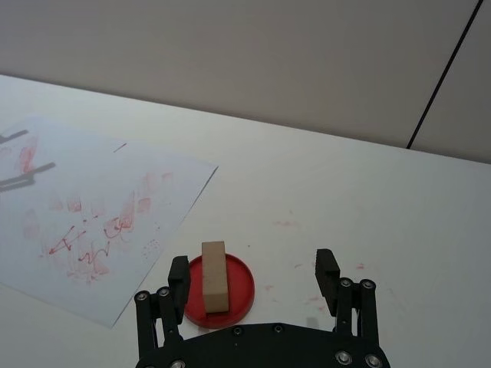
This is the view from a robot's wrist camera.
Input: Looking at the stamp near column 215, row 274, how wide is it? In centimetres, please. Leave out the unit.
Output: 2
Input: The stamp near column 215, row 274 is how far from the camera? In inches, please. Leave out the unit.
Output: 10
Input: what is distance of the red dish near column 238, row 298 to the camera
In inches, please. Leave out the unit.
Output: 11
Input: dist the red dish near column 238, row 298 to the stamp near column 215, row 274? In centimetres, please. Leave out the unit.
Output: 4
